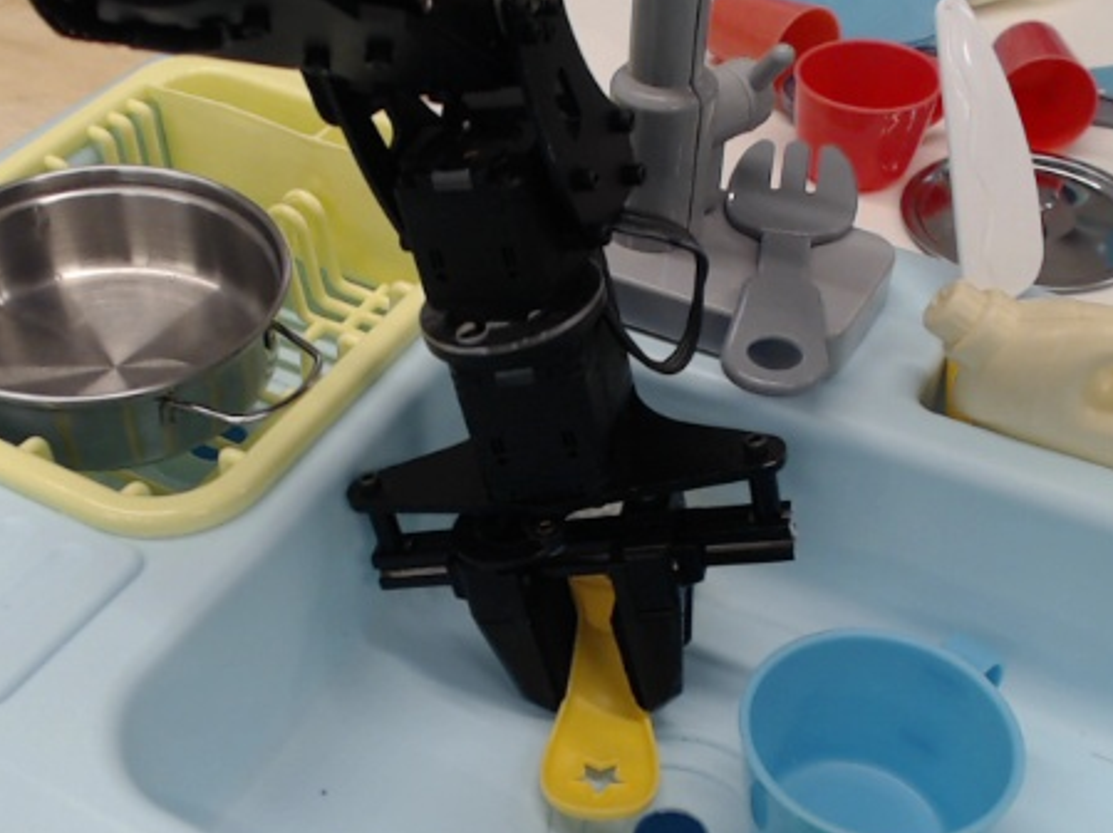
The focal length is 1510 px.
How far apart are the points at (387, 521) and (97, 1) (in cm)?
15.6
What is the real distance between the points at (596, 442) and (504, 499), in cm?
2.7
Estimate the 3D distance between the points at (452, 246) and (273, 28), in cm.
6.8
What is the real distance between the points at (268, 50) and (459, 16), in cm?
3.3
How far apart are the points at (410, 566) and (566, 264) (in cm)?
9.2
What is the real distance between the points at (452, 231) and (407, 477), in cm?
7.5
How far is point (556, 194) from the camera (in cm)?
29.9
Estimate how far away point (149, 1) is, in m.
0.21
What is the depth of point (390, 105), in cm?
30.6
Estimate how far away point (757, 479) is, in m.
0.33
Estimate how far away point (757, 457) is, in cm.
32.9
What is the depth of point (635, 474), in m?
0.34
